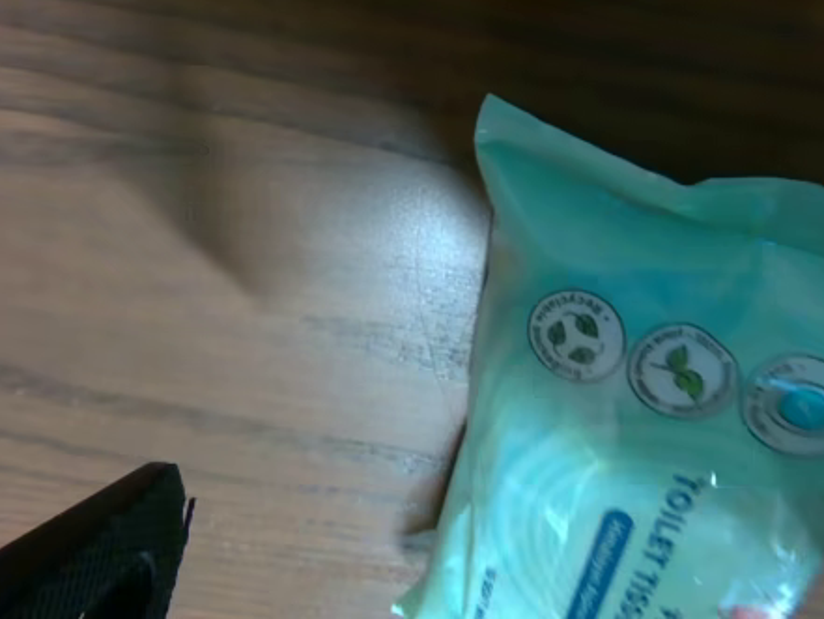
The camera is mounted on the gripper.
Operator: left or right of the gripper, the teal wipes pkt @ x=744, y=330?
Robot: Right
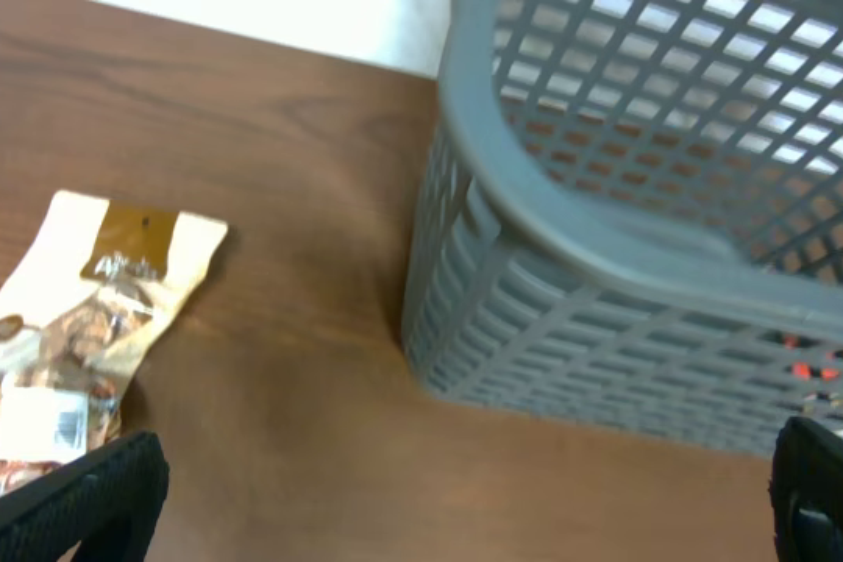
Operator: left or right of the gripper, the brown-topped nut pouch @ x=11, y=406?
Robot: Left
